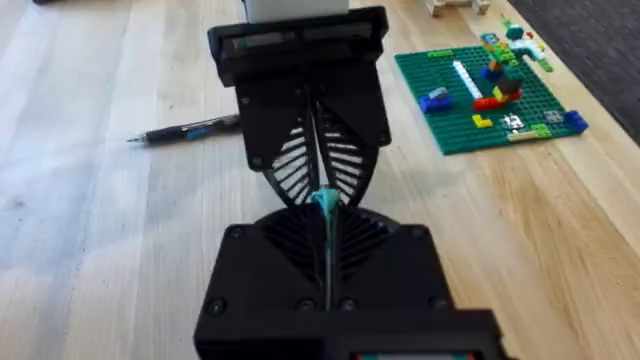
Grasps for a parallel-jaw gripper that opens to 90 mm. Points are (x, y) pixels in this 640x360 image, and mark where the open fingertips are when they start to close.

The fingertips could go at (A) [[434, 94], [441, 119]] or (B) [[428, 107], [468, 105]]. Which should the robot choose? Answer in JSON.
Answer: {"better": "A", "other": "finger_hits_object"}

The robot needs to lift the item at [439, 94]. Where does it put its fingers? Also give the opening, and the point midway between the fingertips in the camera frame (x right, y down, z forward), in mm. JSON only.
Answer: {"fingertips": [[424, 94], [449, 118]], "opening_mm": 42, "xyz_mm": [123, -76, 402]}

